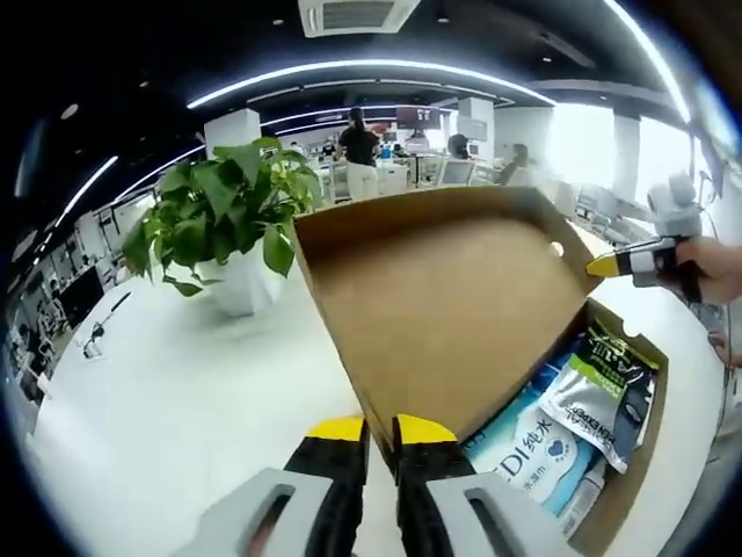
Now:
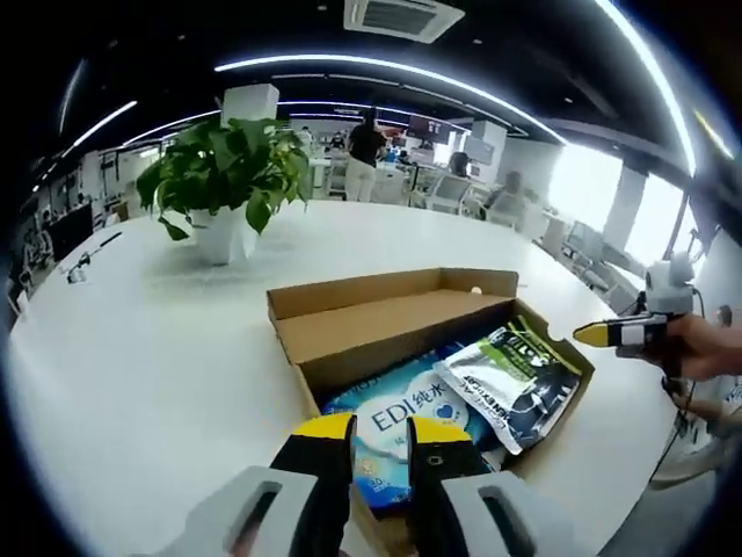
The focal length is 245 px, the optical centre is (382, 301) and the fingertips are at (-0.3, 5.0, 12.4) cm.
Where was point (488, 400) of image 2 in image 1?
[593, 424]
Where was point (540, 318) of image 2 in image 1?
[615, 316]
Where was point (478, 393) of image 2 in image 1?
[583, 420]
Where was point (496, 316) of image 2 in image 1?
[579, 325]
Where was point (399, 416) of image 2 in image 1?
[515, 467]
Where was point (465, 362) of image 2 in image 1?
[565, 389]
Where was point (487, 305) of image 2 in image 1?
[572, 317]
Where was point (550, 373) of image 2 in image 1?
[635, 376]
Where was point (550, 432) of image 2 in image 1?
[644, 439]
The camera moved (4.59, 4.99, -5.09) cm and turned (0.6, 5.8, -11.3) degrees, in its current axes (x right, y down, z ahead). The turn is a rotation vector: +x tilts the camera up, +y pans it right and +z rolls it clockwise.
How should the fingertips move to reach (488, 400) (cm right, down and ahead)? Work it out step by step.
Match in image 1: (593, 424)
Lens distortion: too large to triangulate
Depth by eye ≈ 19.3 cm
Right of the camera ≈ 9.6 cm
Down from the camera ≈ 8.9 cm
Offset = (right, down, depth) - fingertips = (9.6, 8.9, 19.3) - (-0.3, 5.0, 12.4) = (9.9, 3.9, 6.9) cm
If I closed now, would that point be between the fingertips? no
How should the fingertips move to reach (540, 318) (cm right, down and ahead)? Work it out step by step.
Match in image 1: (615, 316)
Lens distortion: too large to triangulate
Depth by eye ≈ 27.0 cm
Right of the camera ≈ 20.7 cm
Down from the camera ≈ 2.2 cm
Offset = (right, down, depth) - fingertips = (20.7, 2.2, 27.0) - (-0.3, 5.0, 12.4) = (21.0, -2.8, 14.6) cm
If I closed now, would that point be between the fingertips? no
